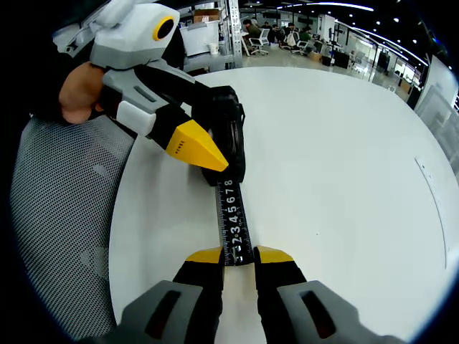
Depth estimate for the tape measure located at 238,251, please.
approximately 0.105 m

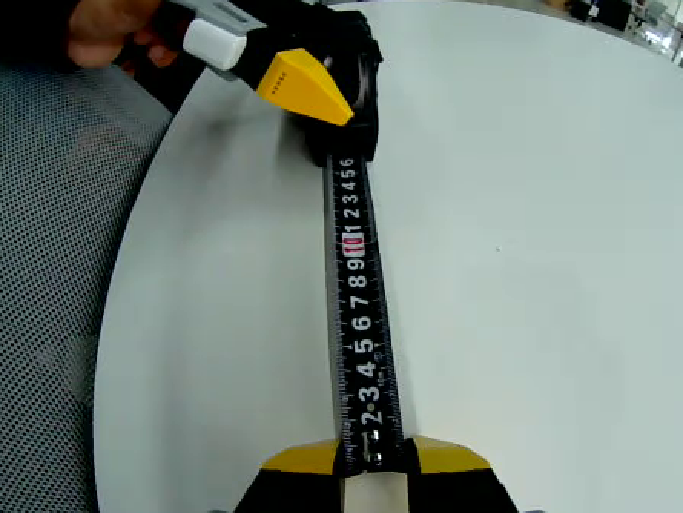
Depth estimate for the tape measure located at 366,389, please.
approximately 0.116 m

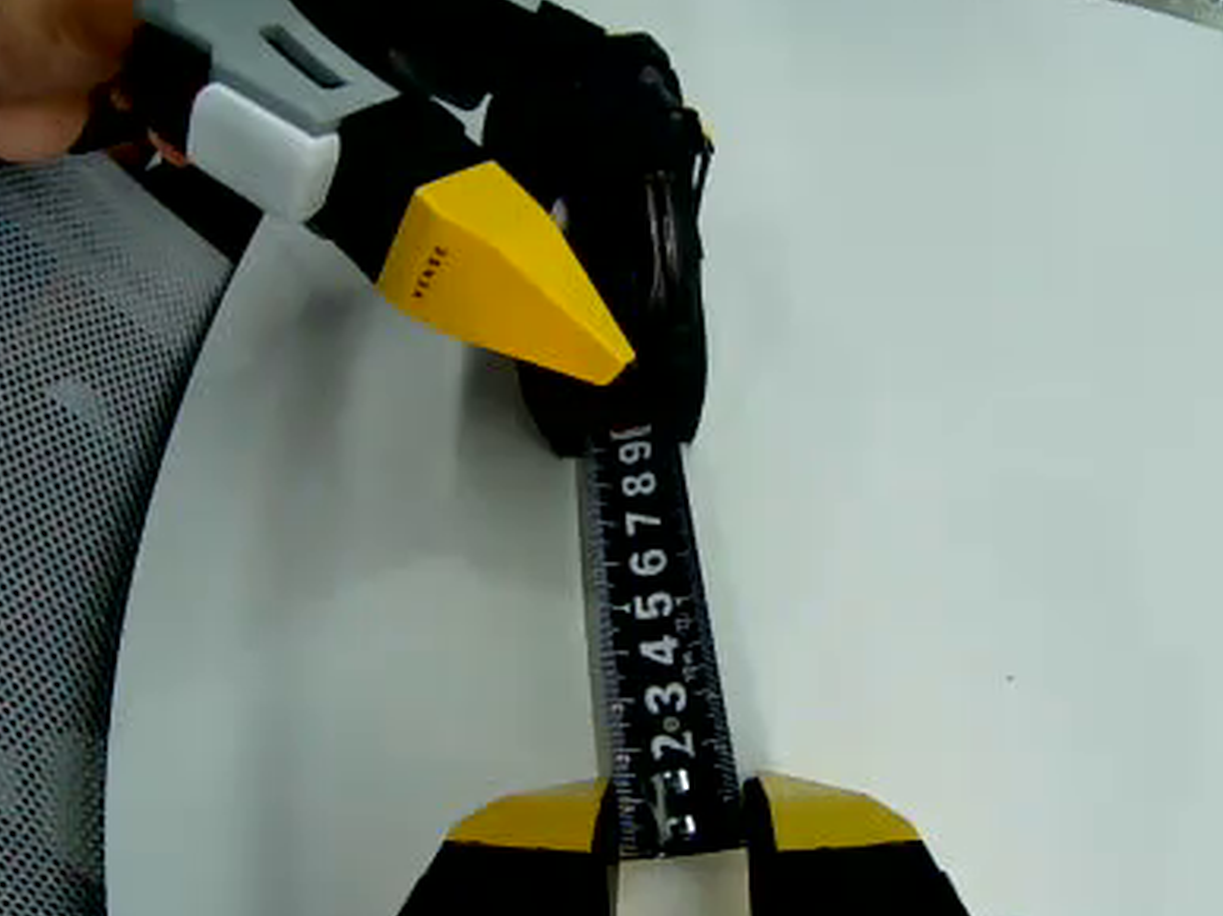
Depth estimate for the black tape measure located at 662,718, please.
approximately 0.115 m

